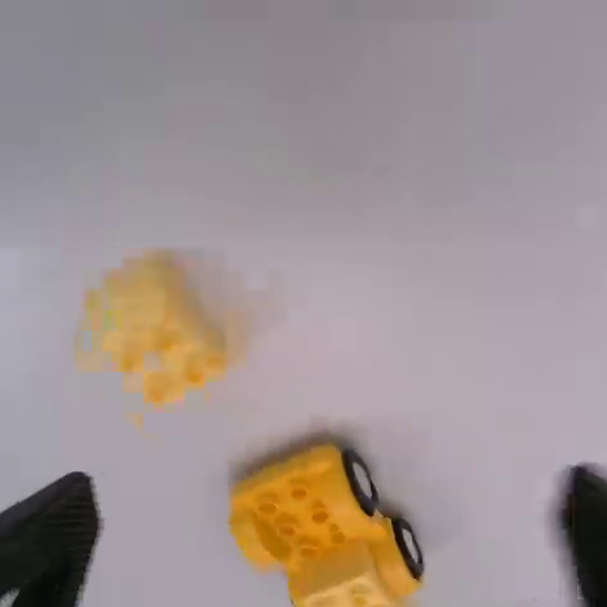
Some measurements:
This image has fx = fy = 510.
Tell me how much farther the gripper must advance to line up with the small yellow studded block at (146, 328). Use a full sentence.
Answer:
The remaining forward travel before the fingers are even with the small yellow studded block at (146, 328) is 0.088 metres.
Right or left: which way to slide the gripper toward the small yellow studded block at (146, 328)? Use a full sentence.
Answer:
Relative to the gripper, the small yellow studded block at (146, 328) is on the left.
